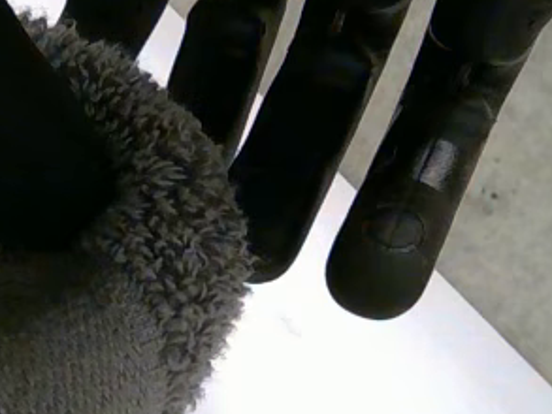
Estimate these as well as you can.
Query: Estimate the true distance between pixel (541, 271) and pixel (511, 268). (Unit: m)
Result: 0.023
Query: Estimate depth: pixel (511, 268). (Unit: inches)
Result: 26.4
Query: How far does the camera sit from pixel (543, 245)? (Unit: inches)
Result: 26.1
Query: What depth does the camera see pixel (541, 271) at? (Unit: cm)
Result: 66.4
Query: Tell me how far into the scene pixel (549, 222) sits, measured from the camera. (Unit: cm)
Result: 66.0
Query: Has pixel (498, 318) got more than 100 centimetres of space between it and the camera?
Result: No
